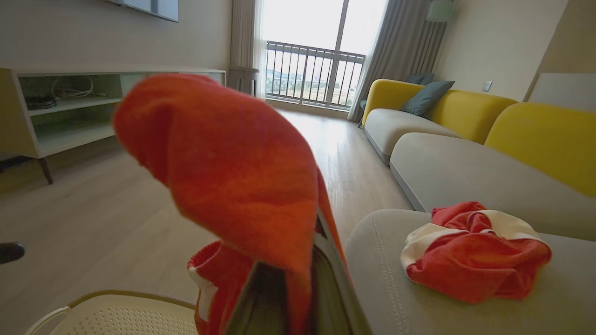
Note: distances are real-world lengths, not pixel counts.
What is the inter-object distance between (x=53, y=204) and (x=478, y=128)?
7.969ft

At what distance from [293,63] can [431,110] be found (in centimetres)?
244.3

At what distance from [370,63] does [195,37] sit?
246.0 centimetres

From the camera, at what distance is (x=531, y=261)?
0.30 metres

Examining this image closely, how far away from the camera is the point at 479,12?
245.6 cm

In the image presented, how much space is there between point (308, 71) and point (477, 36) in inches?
91.77

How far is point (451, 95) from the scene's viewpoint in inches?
81.99

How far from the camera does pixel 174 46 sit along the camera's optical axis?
7.342 feet

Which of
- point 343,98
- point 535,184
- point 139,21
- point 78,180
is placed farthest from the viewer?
point 343,98

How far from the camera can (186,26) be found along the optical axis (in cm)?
236.3

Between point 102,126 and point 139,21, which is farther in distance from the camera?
point 139,21

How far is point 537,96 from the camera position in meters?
1.56

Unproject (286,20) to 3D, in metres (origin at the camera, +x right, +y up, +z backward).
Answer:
(-0.172, 2.425, -3.781)

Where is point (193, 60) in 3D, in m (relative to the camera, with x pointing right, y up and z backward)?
(-1.154, 1.195, -2.555)

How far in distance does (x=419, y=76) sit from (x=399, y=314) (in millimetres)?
3548

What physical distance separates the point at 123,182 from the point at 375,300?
128.9 cm

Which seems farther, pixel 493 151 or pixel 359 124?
pixel 359 124

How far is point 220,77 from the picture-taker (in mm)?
2467

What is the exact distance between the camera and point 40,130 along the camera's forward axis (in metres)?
1.16

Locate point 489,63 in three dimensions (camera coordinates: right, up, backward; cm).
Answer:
(182.9, 98.7, -212.1)

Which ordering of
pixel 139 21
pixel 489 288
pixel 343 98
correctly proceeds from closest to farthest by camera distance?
1. pixel 489 288
2. pixel 139 21
3. pixel 343 98

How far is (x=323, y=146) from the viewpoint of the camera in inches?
84.72

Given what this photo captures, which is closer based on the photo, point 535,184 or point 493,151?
point 535,184
